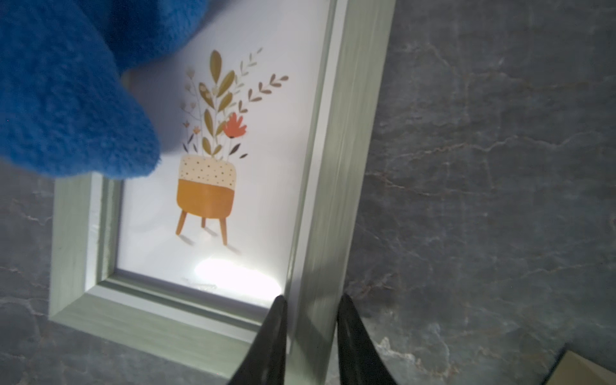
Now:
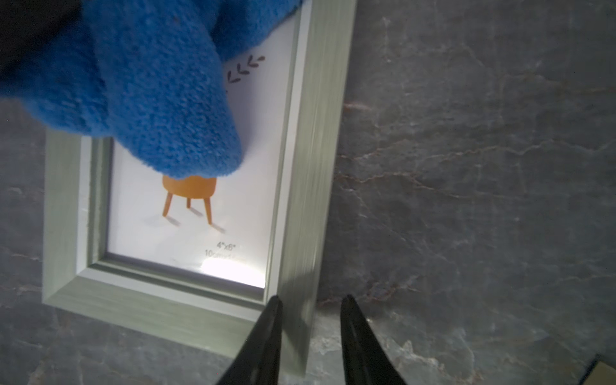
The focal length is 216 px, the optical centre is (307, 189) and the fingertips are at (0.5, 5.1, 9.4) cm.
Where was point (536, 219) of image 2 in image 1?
[503, 214]
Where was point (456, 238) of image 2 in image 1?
[427, 235]
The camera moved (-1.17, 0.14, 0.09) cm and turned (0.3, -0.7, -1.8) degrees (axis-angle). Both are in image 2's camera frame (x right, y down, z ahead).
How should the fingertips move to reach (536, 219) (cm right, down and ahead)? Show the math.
In image 1: (503, 214)
Lens distortion: small
Without the rotation = (503, 214) rotated by (-0.3, 0.7, 1.8) degrees = (507, 222)
Shift in x = 507 - 536 = -29 px
Pixels from centre = 507 - 307 = 200 px
Depth = (focal length * move right - pixels from centre * move ahead) / shift = (216 * (-1.17) - 200 * 0.09) / (-29) = (-252.72 - 18) / (-29) = -270.72 / (-29) = 9.3 cm
Right of the camera = (x - centre x) * depth / focal length = (536 - 307) * 9.3 / 216 = 9.9 cm
Down from the camera = (y - centre y) * depth / focal length = (219 - 189) * 9.3 / 216 = 1.3 cm
Offset = (right, down, depth) - fingertips = (9.9, 1.3, 9.3) - (0.5, 5.1, 9.4) = (9.4, -3.8, -0.1) cm
Is that point where the fingertips would close? no
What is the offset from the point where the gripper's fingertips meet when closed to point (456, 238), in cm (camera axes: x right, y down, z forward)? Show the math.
In image 1: (427, 235)
Lens distortion: small
Without the rotation = (427, 235) rotated by (-0.3, 0.7, 1.8) degrees = (429, 240)
Shift in x = 429 - 456 = -27 px
Pixels from centre = 429 - 307 = 122 px
Depth = (focal length * move right - pixels from centre * move ahead) / shift = (216 * (-1.17) - 122 * 0.09) / (-27) = (-252.72 - 10.98) / (-27) = -263.7 / (-27) = 9.8 cm
Right of the camera = (x - centre x) * depth / focal length = (456 - 307) * 9.8 / 216 = 6.8 cm
Down from the camera = (y - centre y) * depth / focal length = (238 - 189) * 9.8 / 216 = 2.2 cm
Offset = (right, down, depth) - fingertips = (6.8, 2.2, 9.8) - (0.5, 5.1, 9.4) = (6.3, -2.9, 0.4) cm
Is that point where the fingertips would close? no
